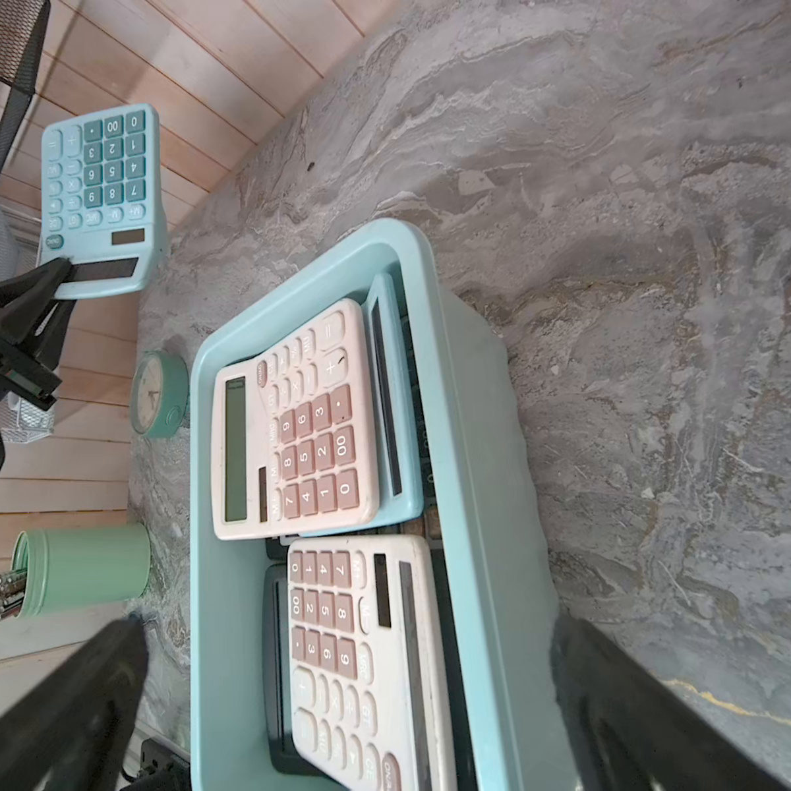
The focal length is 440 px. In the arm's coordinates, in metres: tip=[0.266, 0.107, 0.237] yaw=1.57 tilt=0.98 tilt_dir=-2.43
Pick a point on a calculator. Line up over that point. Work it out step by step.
Calculator: pixel (99, 198)
Going straight down, the gripper lands at: (630, 551)
Gap right in the image ≈ -0.297 m
Gap up in the image ≈ 0.247 m
Image right, in the arm's axes = (cos(yaw), sin(yaw)) = (cos(1.57), sin(1.57)) = (0.001, 1.000)
Image up, in the arm's axes = (-sin(yaw), cos(yaw)) = (-1.000, 0.001)
Move = gap right × image right + gap up × image up = -0.297 × (0.001, 1.000) + 0.247 × (-1.000, 0.001) = (-0.247, -0.297) m
Goal = tip + move = (0.266, 0.107) + (-0.247, -0.297) = (0.019, -0.190) m
Distance to move = √((-0.247)² + (-0.297)²) = 0.386 m
Already lined up (within 0.02 m)? 0.386 ≥ 0.02, so no
